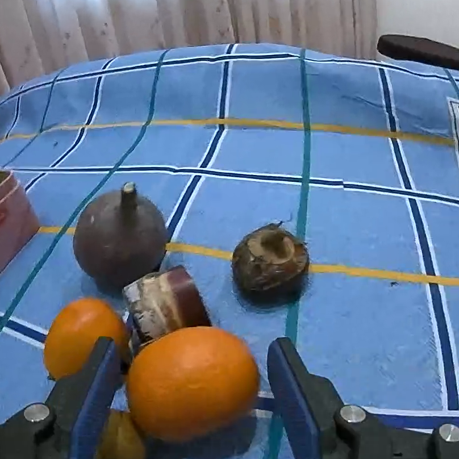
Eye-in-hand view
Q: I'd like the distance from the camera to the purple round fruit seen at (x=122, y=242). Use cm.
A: 16.2 cm
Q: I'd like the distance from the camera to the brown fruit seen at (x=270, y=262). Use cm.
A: 15.7 cm
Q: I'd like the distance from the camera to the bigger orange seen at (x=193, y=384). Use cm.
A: 9.7 cm
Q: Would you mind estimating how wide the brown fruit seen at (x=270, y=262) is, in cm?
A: 3.8 cm
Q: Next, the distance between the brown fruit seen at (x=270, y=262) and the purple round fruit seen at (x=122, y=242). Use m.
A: 0.069 m
